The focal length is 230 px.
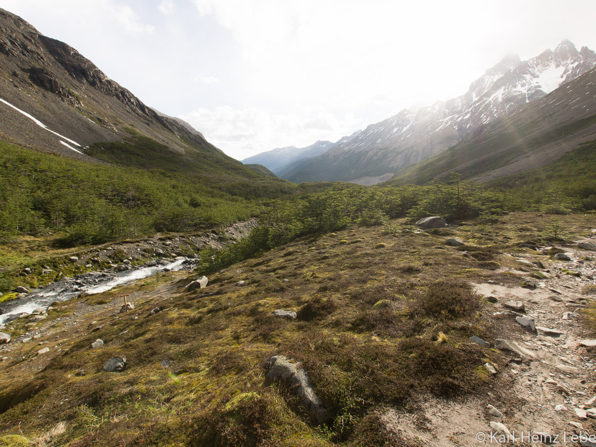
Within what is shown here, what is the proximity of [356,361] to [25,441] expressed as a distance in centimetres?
742

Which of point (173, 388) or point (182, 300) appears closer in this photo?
point (173, 388)

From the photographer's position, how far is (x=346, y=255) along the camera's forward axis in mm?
17474

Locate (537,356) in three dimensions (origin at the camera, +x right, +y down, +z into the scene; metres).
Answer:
(5.49, 3.06, 5.24)

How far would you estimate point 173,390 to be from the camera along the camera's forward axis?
19.9 feet

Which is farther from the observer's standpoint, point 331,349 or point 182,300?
point 182,300

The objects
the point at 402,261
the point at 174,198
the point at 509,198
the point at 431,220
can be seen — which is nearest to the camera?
the point at 402,261

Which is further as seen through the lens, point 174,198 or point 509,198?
point 174,198

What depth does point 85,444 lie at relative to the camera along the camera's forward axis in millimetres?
4496

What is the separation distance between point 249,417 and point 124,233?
50.0 metres

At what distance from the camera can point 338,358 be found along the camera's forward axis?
18.8ft

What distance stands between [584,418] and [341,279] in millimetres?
9292

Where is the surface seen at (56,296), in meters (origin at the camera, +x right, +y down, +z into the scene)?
(-24.24, 7.40, 22.82)

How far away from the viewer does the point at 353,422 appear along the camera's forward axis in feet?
13.5

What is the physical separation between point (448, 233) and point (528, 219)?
408 inches

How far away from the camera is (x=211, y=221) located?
196 feet

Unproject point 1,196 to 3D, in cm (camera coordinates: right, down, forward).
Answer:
(-4709, -420, 3611)

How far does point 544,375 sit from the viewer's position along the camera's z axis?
15.2 feet

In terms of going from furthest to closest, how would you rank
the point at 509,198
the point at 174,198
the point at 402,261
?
the point at 174,198
the point at 509,198
the point at 402,261

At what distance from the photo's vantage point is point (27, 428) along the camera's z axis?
5.49 meters

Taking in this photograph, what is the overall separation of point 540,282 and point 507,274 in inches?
40.5

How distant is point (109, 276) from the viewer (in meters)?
29.3

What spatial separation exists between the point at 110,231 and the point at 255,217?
38.8 metres
